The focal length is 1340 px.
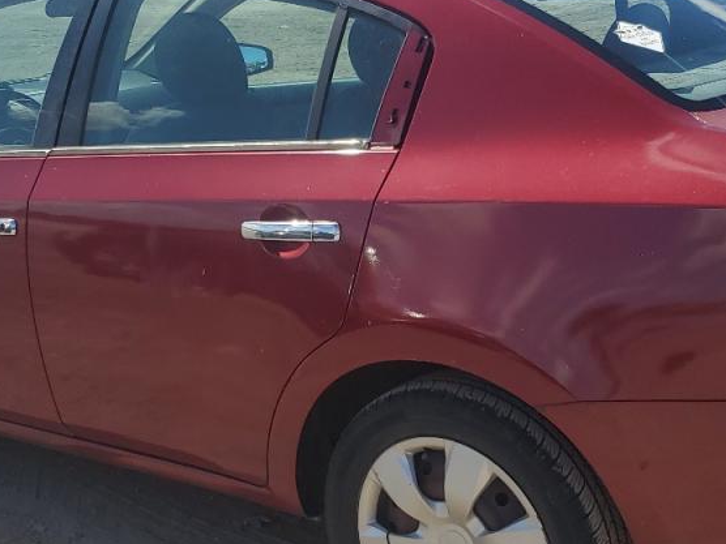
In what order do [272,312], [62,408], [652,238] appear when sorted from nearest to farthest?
1. [652,238]
2. [272,312]
3. [62,408]

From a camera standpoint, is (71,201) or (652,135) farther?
(71,201)

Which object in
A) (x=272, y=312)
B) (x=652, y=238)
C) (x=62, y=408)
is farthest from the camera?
(x=62, y=408)

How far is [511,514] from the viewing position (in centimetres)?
288

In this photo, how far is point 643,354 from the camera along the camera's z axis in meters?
2.61

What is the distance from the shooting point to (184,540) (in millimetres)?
3941

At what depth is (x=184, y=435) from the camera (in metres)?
3.44

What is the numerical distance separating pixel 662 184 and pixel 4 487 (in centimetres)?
262

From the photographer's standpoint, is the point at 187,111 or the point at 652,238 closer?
the point at 652,238

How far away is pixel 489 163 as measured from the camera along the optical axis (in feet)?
9.37

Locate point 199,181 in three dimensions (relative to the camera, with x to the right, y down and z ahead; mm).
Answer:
(-403, -221, 3287)

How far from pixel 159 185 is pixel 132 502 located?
1.29m

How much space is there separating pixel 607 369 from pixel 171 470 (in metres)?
1.38

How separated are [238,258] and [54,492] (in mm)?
1528

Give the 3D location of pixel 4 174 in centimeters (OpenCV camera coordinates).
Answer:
(-100, -27, 371)

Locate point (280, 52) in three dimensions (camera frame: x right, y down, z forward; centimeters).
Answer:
(-21, -56, 345)

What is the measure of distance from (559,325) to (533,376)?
120mm

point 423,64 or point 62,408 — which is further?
point 62,408

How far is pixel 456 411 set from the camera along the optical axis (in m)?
2.87

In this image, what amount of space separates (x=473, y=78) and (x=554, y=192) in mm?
375

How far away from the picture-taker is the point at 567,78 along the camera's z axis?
2.88m

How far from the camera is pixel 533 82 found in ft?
9.52

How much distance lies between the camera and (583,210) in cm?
269
